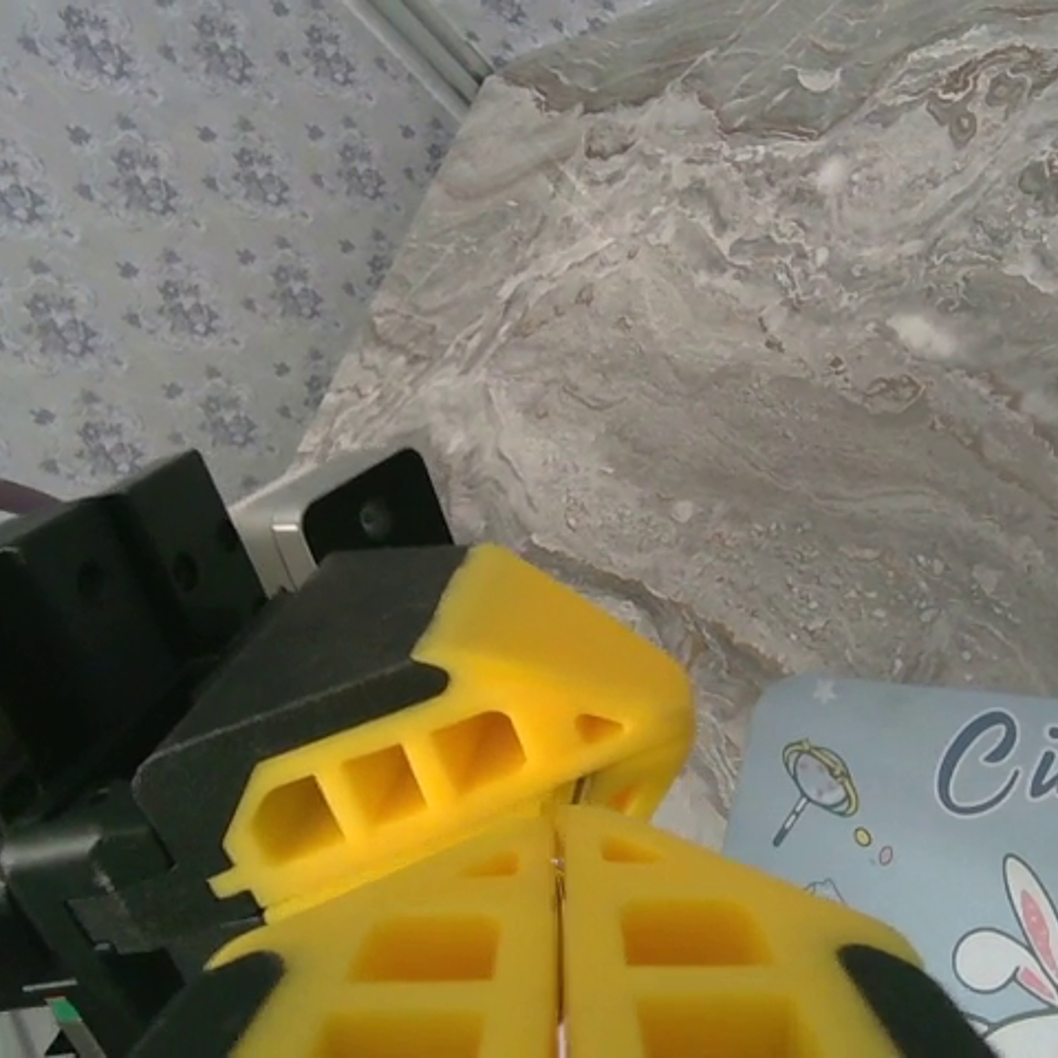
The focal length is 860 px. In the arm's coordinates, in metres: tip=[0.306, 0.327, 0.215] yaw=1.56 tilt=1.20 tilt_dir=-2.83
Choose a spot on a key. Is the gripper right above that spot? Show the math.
Key: at (556, 940)
Spot straight below the gripper: (1044, 1014)
Offset right in the picture: about 0.015 m, ignoring height (the point only appears left of the landing spot because of the viewpoint)
Offset up in the picture: about -0.013 m, ignoring height (the point only appears above the landing spot because of the viewpoint)
Picture right, in the arm's axes = (cos(yaw), sin(yaw)) = (cos(1.56), sin(1.56)) = (0.011, 1.000)
Picture up, in the arm's axes = (-sin(yaw), cos(yaw)) = (-1.000, 0.011)
Move = offset right * picture right + offset up * picture up = 0.015 * (0.011, 1.000) + (-0.013) * (-1.000, 0.011) = (0.013, 0.015) m
Target = tip + move = (0.306, 0.327) + (0.013, 0.015) = (0.319, 0.342) m
Distance to move = sqrt(0.013^2 + 0.015^2) = 0.01985 m
Lined up (within 0.02 m)? 0.01985 < 0.02, so yes
